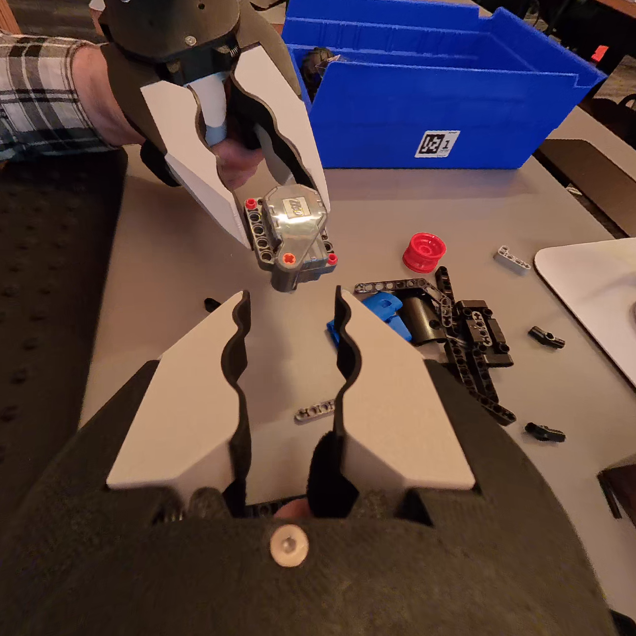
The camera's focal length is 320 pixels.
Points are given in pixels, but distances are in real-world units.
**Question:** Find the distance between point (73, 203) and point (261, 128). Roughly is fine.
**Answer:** Roughly 18 centimeters.

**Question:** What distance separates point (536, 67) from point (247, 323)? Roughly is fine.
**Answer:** Roughly 50 centimeters.

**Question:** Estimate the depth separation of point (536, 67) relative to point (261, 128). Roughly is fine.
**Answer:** Roughly 20 centimeters.

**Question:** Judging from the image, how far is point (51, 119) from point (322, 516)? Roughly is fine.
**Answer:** Roughly 35 centimeters.

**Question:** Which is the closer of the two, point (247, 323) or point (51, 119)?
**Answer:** Point (247, 323).

